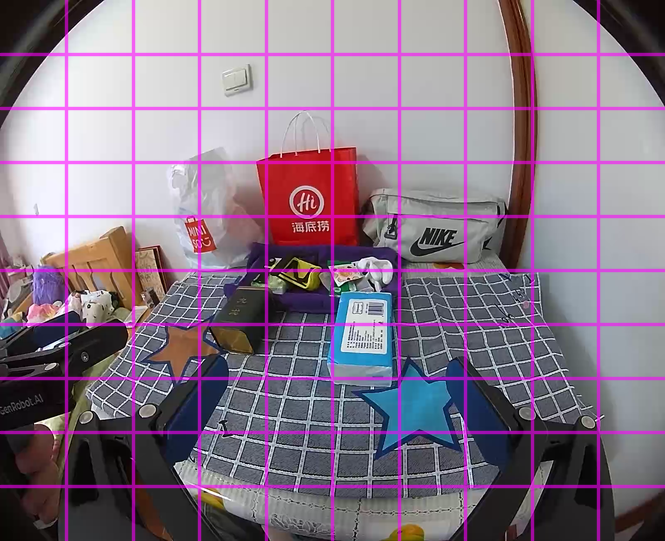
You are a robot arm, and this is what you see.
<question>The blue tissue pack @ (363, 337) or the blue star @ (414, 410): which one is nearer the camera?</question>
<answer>The blue star.</answer>
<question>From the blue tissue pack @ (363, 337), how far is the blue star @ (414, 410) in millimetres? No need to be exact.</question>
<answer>Approximately 131 mm.</answer>
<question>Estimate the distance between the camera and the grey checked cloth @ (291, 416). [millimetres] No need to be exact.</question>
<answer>Approximately 322 mm.</answer>
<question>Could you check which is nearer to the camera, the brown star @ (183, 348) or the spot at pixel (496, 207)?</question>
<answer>The brown star @ (183, 348).</answer>
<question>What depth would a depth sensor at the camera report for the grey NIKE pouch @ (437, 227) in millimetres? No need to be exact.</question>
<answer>Approximately 576 mm.</answer>
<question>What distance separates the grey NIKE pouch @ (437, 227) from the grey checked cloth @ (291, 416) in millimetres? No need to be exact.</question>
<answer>Approximately 511 mm.</answer>
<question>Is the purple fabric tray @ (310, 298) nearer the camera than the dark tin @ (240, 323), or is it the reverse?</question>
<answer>The dark tin.</answer>
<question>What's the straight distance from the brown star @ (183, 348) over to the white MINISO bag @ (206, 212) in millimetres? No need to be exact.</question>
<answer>Approximately 317 mm.</answer>
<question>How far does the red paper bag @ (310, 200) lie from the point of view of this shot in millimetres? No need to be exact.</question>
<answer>Approximately 594 mm.</answer>
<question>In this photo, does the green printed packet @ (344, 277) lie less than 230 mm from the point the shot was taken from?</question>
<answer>Nope.</answer>
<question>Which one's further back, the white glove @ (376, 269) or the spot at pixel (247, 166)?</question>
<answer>The spot at pixel (247, 166).</answer>
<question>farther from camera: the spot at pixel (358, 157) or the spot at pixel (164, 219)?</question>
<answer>The spot at pixel (164, 219).</answer>
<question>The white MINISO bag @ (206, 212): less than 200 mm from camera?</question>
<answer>Nope.</answer>
